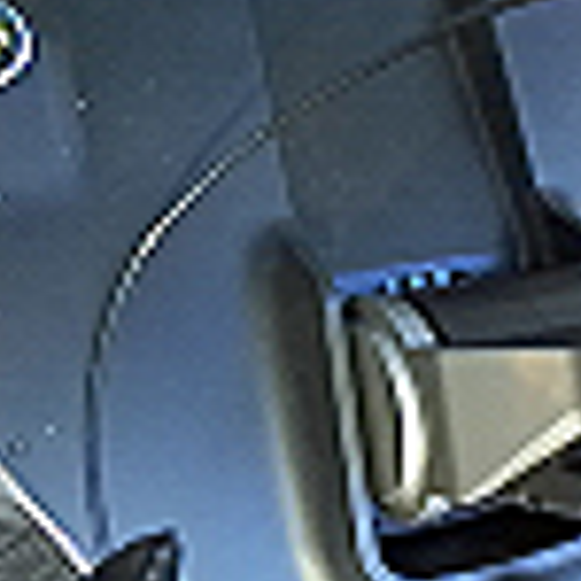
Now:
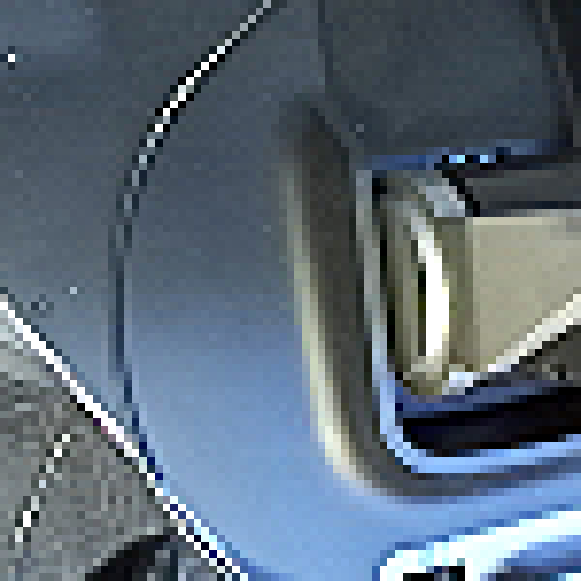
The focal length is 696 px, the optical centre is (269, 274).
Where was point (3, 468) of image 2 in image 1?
out of view
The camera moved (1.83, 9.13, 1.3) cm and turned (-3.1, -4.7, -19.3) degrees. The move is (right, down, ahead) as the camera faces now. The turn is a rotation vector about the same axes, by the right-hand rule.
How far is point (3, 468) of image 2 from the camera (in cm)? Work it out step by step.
In image 1: out of view, so can't triangulate
Depth by eye ≈ 68.3 cm
